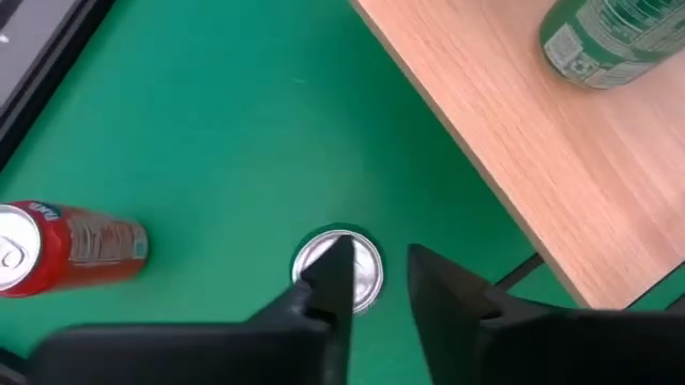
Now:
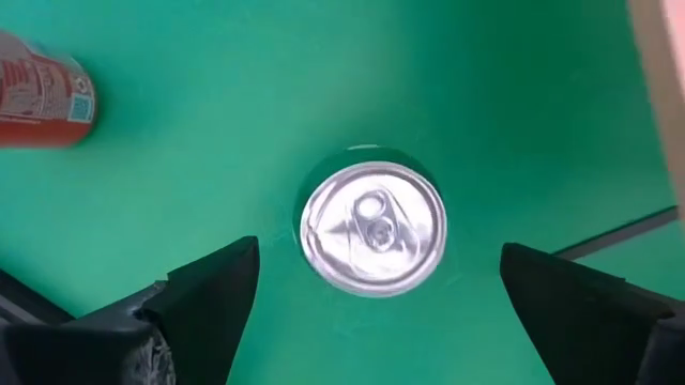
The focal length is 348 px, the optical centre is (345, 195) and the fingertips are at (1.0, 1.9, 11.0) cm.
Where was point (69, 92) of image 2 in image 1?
[133, 239]
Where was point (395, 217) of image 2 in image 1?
[356, 266]
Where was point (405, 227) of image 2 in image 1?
[359, 270]
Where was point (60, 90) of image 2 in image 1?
[128, 239]
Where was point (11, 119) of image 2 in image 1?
[104, 262]
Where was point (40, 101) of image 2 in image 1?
[119, 248]
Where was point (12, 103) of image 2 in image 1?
[106, 252]
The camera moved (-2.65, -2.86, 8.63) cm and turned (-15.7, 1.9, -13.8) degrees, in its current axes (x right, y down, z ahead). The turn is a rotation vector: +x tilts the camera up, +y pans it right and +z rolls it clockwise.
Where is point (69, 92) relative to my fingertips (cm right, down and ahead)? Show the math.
Same point in image 1: (133, 239)
Lens distortion: small
Without the rotation = (133, 239) rotated by (15.7, -1.9, 13.8) degrees = (119, 88)
Disparity in x = 119 - 69 = 50 px
Pixels from centre = 119 - 345 = -226 px
Depth = (focal length × move right - pixels from centre × move ahead) / disparity = (348 × (-2.65) - (-226) × 8.63) / 50 = (-922.2 - (-1950.38)) / 50 = 1028.18 / 50 = 20.6 cm
Right of the camera ≈ -16.6 cm
Down from the camera ≈ -6.2 cm
From the fingertips = (right, down, depth) - fingertips = (-16.6, -6.2, 20.6) - (1.0, 1.9, 11.0) = (-17.6, -8.1, 9.6) cm
Between the fingers? no
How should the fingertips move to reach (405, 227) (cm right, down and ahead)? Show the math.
Same point in image 1: (359, 270)
Lens distortion: small
Without the rotation = (359, 270) rotated by (15.7, -1.9, 13.8) degrees = (341, 174)
Disparity in x = 341 - 405 = -64 px
Pixels from centre = 341 - 345 = -4 px
Depth = (focal length × move right - pixels from centre × move ahead) / disparity = (348 × (-2.65) - (-4) × 8.63) / (-64) = (-922.2 - (-34.52)) / (-64) = -887.68 / (-64) = 13.9 cm
Right of the camera = (x - centre x) × depth / focal length = (405 - 345) × 13.9 / 348 = 2.4 cm
Down from the camera = (y - centre y) × depth / focal length = (227 - 195) × 13.9 / 348 = 1.3 cm
From the fingertips = (right, down, depth) - fingertips = (2.4, 1.3, 13.9) - (1.0, 1.9, 11.0) = (1.4, -0.6, 2.9) cm
Between the fingers? no
